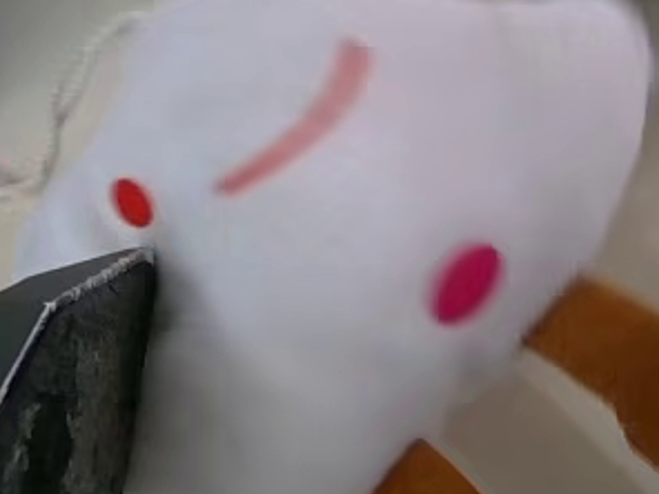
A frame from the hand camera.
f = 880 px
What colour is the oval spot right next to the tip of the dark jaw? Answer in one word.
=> Red
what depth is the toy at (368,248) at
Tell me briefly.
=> I'd say 8.6 cm.
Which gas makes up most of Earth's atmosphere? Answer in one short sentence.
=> Nitrogen makes up most of Earth's atmosphere.
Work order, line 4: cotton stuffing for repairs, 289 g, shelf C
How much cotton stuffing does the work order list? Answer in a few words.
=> 289 g
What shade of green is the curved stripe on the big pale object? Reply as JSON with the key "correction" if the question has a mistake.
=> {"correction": "The curved stripe is pinkish red, not green."}
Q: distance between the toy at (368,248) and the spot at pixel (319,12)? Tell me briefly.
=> Just about 2.9 cm.
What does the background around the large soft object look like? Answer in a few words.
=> A plain, pale grey-beige surface
